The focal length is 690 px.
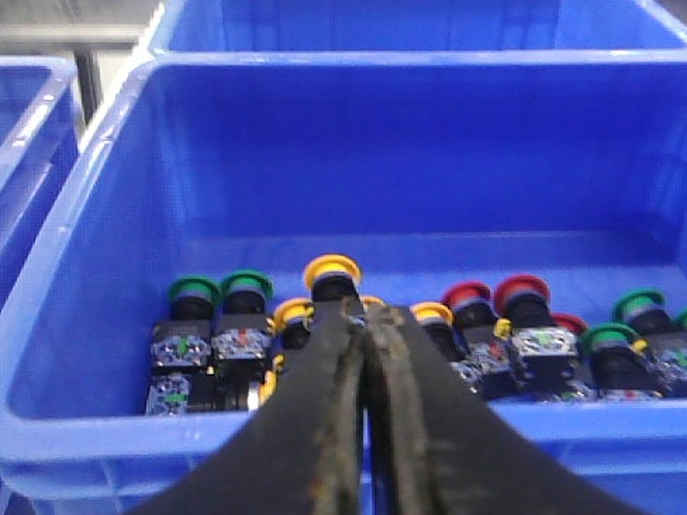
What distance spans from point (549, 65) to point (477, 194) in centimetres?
12.0

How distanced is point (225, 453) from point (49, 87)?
429 millimetres

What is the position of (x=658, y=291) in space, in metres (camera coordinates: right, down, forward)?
(0.219, 0.024, 0.483)

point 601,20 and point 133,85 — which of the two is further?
point 601,20

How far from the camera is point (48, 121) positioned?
0.421 m

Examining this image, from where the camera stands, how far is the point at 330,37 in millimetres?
801

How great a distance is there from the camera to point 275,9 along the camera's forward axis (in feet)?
2.557

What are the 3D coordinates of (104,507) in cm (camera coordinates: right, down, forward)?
(-8.8, 9.2, 27.0)

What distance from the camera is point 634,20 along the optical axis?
60.5cm

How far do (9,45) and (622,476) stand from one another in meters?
1.132

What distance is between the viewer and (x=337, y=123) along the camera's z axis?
0.513 metres

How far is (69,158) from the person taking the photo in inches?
17.93

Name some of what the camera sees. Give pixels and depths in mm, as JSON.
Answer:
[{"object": "blue bin", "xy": [80, 431], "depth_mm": 245}]

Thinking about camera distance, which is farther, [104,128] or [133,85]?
[133,85]

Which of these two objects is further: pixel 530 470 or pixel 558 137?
pixel 558 137

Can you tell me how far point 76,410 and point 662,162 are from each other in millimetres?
456

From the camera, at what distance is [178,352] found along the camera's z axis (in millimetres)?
445

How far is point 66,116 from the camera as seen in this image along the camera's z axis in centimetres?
45.1
